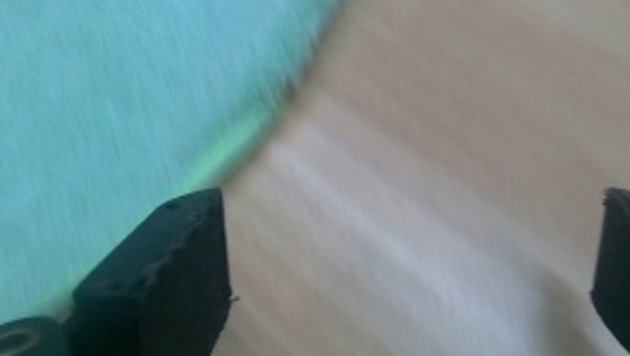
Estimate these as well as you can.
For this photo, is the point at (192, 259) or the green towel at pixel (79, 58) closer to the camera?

The point at (192, 259) is in front.

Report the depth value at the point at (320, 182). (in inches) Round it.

5 in from the camera.

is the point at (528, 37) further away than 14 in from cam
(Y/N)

N

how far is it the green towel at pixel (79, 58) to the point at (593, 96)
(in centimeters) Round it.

Somewhere around 15 cm.

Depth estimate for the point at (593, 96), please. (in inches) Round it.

5 in or so.

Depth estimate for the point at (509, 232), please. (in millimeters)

Depth: 122 mm.

